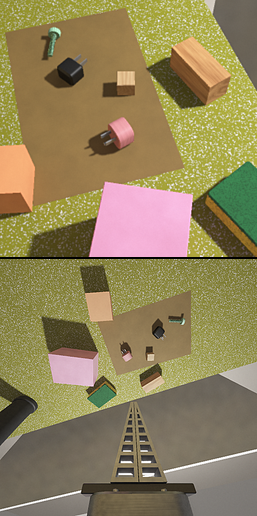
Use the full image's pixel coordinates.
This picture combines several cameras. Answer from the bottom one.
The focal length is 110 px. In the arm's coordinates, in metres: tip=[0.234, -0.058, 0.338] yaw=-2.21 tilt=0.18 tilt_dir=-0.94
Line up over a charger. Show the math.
Charger: at (126, 355)
Going straight down, the gripper lands at: (125, 356)
Error right in the picture ≈ 0.004 m
Error up in the picture ≈ 0.003 m
Picture right, in the arm's axes = (cos(yaw), sin(yaw)) = (cos(-2.21), sin(-2.21)) = (-0.597, -0.803)
Picture up, in the arm's axes = (-sin(yaw), cos(yaw)) = (0.803, -0.597)
Move = error right × picture right + error up × picture up = 0.004 × (-0.597, -0.803) + 0.003 × (0.803, -0.597) = (0.000, -0.005) m
Goal = tip + move = (0.234, -0.058) + (0.000, -0.005) = (0.234, -0.063) m
Length of the move = √(0.000² + (-0.005)²) = 0.005 m
Lined up already (within 0.02 m)? 0.005 < 0.02, so yes
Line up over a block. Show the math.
Block: at (150, 356)
Going straight down, the gripper lands at: (125, 356)
Error right in the picture ≈ 0.090 m
Error up in the picture ≈ -0.003 m
Picture right, in the arm's axes = (cos(yaw), sin(yaw)) = (cos(-2.21), sin(-2.21)) = (-0.597, -0.803)
Picture up, in the arm's axes = (-sin(yaw), cos(yaw)) = (0.803, -0.597)
Move = error right × picture right + error up × picture up = 0.090 × (-0.597, -0.803) + (-0.003) × (0.803, -0.597) = (-0.056, -0.070) m
Goal = tip + move = (0.234, -0.058) + (-0.056, -0.070) = (0.178, -0.128) m
Length of the move = √((-0.056)² + (-0.070)²) = 0.090 m
Lined up already (within 0.02 m)? 0.090 ≥ 0.02, so no
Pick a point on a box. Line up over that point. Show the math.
Box: at (74, 366)
Going straight down, the gripper lands at: (125, 356)
Error right in the picture ≈ -0.159 m
Error up in the picture ≈ -0.016 m
Picture right, in the arm's axes = (cos(yaw), sin(yaw)) = (cos(-2.21), sin(-2.21)) = (-0.597, -0.803)
Picture up, in the arm's axes = (-sin(yaw), cos(yaw)) = (0.803, -0.597)
Move = error right × picture right + error up × picture up = -0.159 × (-0.597, -0.803) + (-0.016) × (0.803, -0.597) = (0.082, 0.137) m
Goal = tip + move = (0.234, -0.058) + (0.082, 0.137) = (0.316, 0.079) m
Length of the move = √(0.082² + 0.137²) = 0.160 m
Lined up already (within 0.02 m)? 0.160 ≥ 0.02, so no
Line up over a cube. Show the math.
Cube: at (99, 306)
Going straight down, the gripper lands at: (125, 356)
Error right in the picture ≈ -0.071 m
Error up in the picture ≈ 0.139 m
Picture right, in the arm's axes = (cos(yaw), sin(yaw)) = (cos(-2.21), sin(-2.21)) = (-0.597, -0.803)
Picture up, in the arm's axes = (-sin(yaw), cos(yaw)) = (0.803, -0.597)
Move = error right × picture right + error up × picture up = -0.071 × (-0.597, -0.803) + 0.139 × (0.803, -0.597) = (0.154, -0.026) m
Goal = tip + move = (0.234, -0.058) + (0.154, -0.026) = (0.388, -0.084) m
Length of the move = √(0.154² + (-0.026)²) = 0.156 m
Lined up already (within 0.02 m)? 0.156 ≥ 0.02, so no
